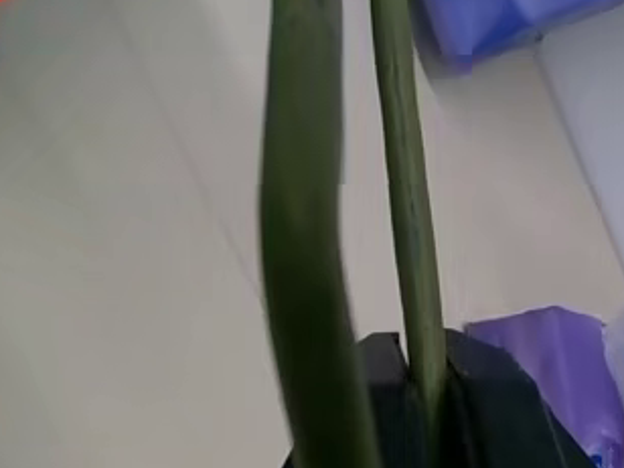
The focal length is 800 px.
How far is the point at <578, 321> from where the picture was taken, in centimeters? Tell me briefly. Approximately 43.2 centimetres.
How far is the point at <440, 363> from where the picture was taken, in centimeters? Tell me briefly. Approximately 7.7 centimetres.
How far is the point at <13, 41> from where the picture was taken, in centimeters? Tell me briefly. Approximately 26.2 centimetres.
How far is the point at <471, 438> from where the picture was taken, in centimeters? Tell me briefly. Approximately 6.8 centimetres.
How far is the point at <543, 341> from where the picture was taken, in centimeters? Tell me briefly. Approximately 42.2 centimetres.
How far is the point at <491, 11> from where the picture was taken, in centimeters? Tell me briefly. Approximately 46.7 centimetres.
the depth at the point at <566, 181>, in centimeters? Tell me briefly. Looks like 64.7 centimetres.
